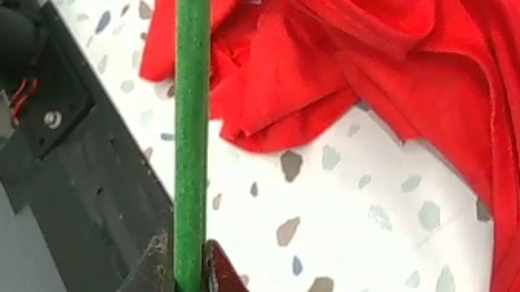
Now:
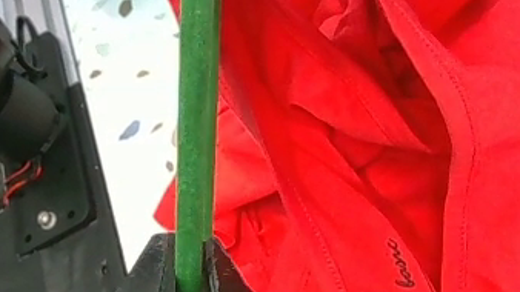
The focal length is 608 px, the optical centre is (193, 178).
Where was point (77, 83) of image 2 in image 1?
[47, 2]
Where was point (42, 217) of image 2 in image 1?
[48, 118]
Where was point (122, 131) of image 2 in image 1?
[96, 24]
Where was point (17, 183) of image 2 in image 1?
[20, 100]
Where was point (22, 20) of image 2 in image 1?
out of view
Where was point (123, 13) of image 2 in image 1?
out of view
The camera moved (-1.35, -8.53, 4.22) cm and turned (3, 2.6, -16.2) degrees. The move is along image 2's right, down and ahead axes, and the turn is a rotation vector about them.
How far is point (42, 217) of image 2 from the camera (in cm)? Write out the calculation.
Same point in image 1: (48, 118)
Lens distortion: small
Corrected for the turn = (48, 118) rotated by (-3, -2.6, 16.2) degrees = (38, 107)
Parallax in y = 107 - 217 = -110 px
Pixels from centre = 107 - 178 = -71 px
Depth = (focal length × move down - pixels from centre × move ahead) / parallax = (608 × (-8.53) - (-71) × 4.22) / (-110) = (-5186.24 - (-299.62)) / (-110) = -4886.62 / (-110) = 44.4 cm
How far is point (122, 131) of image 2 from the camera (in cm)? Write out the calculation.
Same point in image 1: (96, 24)
Lens distortion: small
Corrected for the turn = (96, 24) rotated by (-3, -2.6, 16.2) degrees = (112, 32)
Parallax in y = 32 - 131 = -99 px
Pixels from centre = 32 - 178 = -146 px
Depth = (focal length × move down - pixels from centre × move ahead) / parallax = (608 × (-8.53) - (-146) × 4.22) / (-99) = (-5186.24 - (-616.12)) / (-99) = -4570.12 / (-99) = 46.2 cm
